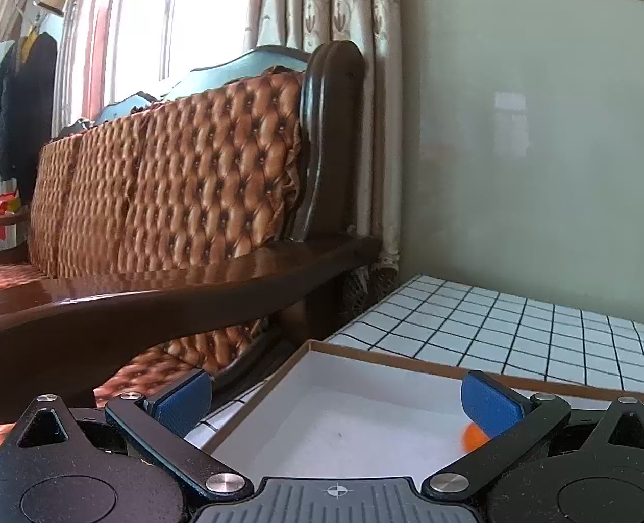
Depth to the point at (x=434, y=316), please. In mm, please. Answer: around 490mm
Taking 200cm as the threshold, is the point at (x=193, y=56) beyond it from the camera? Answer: no
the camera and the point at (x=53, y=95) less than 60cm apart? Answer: no
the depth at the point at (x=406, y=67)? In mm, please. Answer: around 624mm
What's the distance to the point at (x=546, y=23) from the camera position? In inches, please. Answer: around 18.3in
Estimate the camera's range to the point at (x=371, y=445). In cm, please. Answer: around 25.7cm
